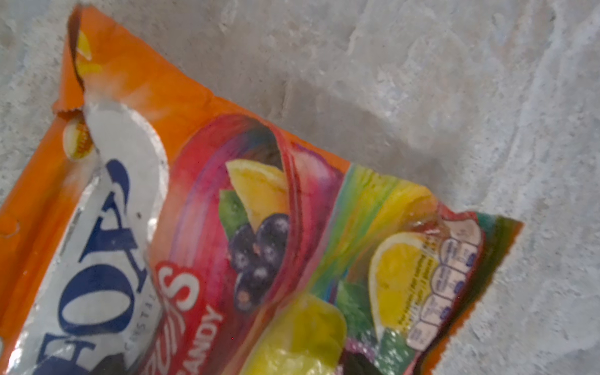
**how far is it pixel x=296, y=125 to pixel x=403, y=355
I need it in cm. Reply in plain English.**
Best guess: 7.4 centimetres.

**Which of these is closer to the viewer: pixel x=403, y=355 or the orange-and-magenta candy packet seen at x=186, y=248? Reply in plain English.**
the orange-and-magenta candy packet seen at x=186, y=248

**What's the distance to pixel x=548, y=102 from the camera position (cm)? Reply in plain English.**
Around 14.5 centimetres.

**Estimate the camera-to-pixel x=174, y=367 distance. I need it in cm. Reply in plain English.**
I'd estimate 7.7 centimetres.

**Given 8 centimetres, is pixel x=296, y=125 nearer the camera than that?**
no

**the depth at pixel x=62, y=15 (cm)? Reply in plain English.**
Estimated at 9.2 centimetres.

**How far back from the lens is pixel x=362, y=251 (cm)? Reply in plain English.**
Around 10.4 centimetres.

